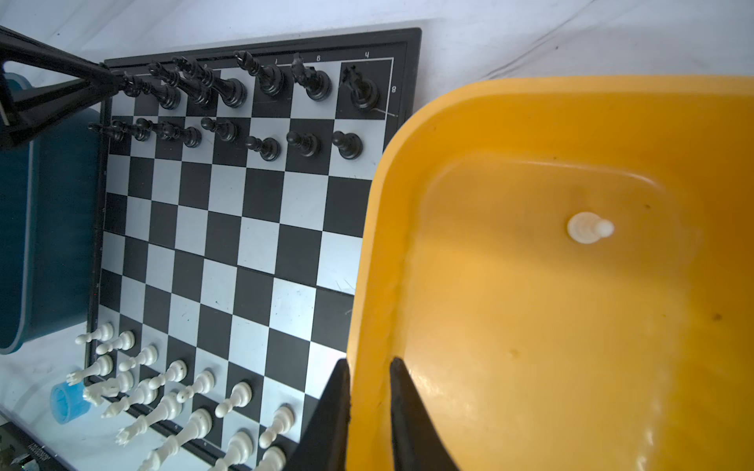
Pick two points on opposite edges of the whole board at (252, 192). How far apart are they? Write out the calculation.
Physical span ≈ 27.7 cm
Opposite edges: (238, 430), (262, 43)
Span in pixels = √((262 − 238)² + (430 − 43)²) = 388 px
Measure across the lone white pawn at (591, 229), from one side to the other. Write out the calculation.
Physical span ≈ 1.6 cm
Opposite edges: (591, 212), (591, 243)
Span in pixels = 243 − 212 = 31 px
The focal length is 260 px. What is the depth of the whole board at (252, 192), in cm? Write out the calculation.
Distance from the camera = focal length × physical span / span in pixels = 260 × 27.7 / 388 = 18.6 cm
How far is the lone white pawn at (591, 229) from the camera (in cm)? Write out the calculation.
Distance from the camera = focal length × physical span / span in pixels = 260 × 1.6 / 31 = 13.4 cm
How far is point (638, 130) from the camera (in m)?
0.108
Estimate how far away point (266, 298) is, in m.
0.196
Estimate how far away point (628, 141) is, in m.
0.117
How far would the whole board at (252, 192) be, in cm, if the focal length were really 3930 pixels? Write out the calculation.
Distance from the camera = focal length × physical span / span in pixels = 3930 × 27.7 / 388 = 280.6 cm
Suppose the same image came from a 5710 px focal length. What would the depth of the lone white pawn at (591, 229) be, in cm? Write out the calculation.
Distance from the camera = focal length × physical span / span in pixels = 5710 × 1.6 / 31 = 294.7 cm
